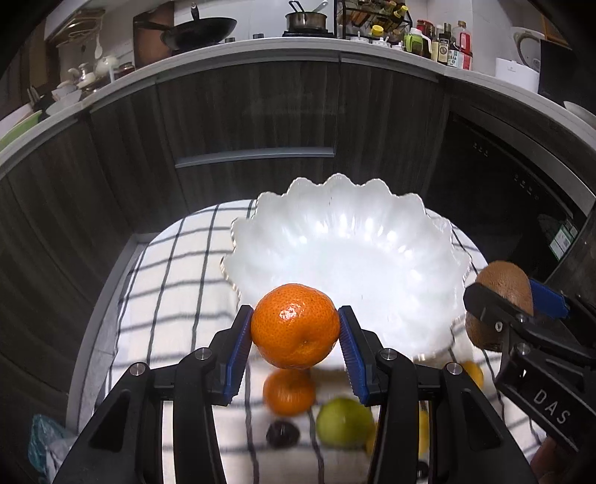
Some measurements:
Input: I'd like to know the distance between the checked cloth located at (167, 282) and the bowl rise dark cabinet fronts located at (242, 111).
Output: 60.3 cm
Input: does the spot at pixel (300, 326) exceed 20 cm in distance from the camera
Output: no
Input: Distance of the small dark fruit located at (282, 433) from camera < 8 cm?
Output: no
